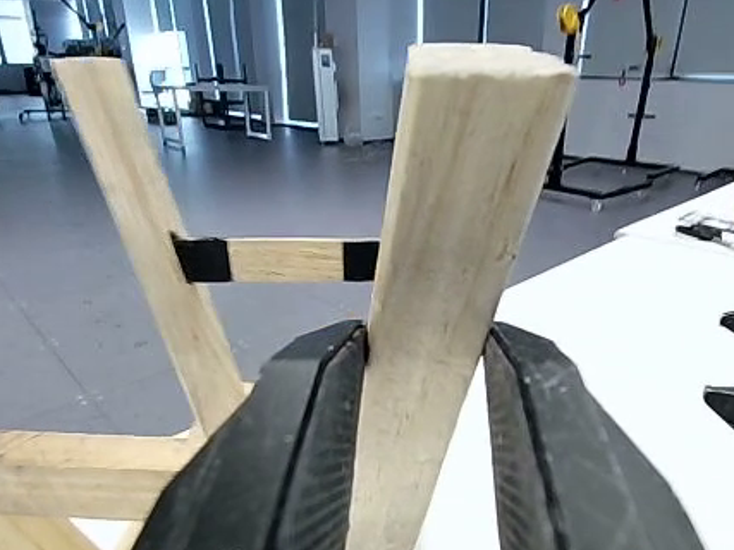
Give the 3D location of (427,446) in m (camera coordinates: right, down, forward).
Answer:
(0.013, 0.037, 0.110)

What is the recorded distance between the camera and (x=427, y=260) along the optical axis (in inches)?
3.50

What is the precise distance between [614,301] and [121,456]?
537 millimetres

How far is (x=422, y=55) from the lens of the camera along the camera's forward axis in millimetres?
81

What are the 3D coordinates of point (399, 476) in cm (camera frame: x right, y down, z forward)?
(0.7, 4.6, 11.5)

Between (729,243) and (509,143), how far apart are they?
830 mm

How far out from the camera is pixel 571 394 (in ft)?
0.23

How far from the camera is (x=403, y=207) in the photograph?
0.09 meters

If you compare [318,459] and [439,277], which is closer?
[318,459]

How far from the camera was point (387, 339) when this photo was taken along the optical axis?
0.323ft

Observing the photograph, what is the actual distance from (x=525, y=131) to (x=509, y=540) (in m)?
0.06

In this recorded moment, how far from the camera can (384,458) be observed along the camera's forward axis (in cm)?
11.3

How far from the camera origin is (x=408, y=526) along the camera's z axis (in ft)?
0.41

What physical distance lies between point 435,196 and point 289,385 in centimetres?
3.7

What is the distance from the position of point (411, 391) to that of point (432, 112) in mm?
54

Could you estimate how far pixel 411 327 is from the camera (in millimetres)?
96

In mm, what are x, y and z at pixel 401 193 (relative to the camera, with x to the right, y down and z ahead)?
(6, -13, 86)

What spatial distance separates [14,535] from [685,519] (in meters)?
0.19

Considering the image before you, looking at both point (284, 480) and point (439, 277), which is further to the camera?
point (439, 277)

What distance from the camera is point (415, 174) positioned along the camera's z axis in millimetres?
84
